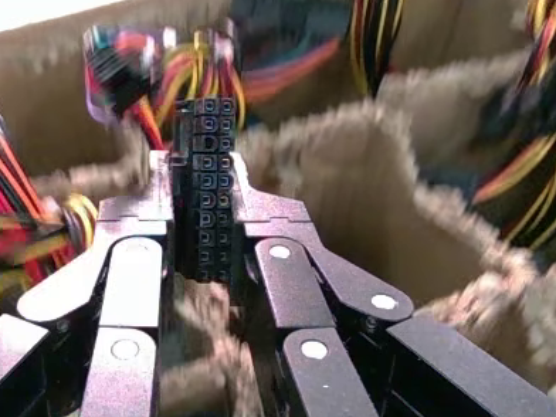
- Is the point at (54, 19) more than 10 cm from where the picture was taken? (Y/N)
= Y.
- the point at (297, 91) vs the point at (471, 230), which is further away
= point at (297, 91)
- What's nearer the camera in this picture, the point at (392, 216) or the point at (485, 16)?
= point at (392, 216)
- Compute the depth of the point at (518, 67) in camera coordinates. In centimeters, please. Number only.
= 25.5
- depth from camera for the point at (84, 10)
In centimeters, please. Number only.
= 24.8
